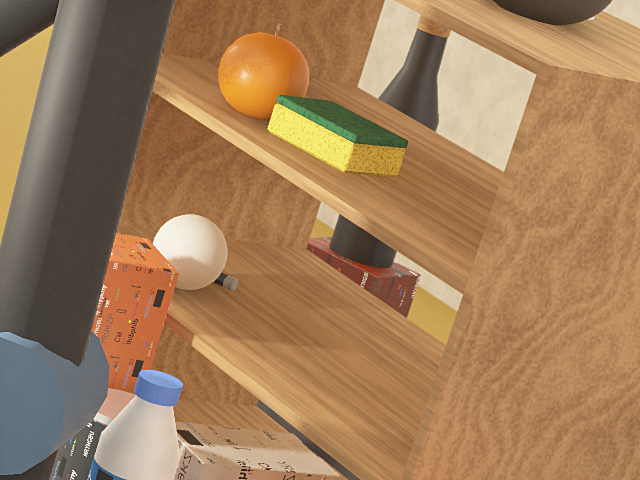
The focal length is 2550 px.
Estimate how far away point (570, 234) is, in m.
1.612
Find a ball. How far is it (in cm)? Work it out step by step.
Location: (193, 250)
Opposite edges: (176, 217), (210, 282)
Apparent size = sqrt((210 - 176)**2 + (282 - 217)**2) = 73 px
Physical size ~ 5.5 cm
Distance = focal length * physical size / apparent size = 2550 * 5.5 / 73 = 192.1 cm
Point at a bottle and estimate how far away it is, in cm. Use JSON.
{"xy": [142, 434], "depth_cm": 167.3}
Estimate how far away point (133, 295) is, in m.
1.789
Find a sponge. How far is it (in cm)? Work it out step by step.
Location: (337, 136)
Opposite edges: (275, 104), (399, 168)
Apparent size = sqrt((399 - 275)**2 + (168 - 104)**2) = 140 px
Physical size ~ 10.1 cm
Distance = focal length * physical size / apparent size = 2550 * 10.1 / 140 = 184.0 cm
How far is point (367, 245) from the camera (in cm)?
227.5
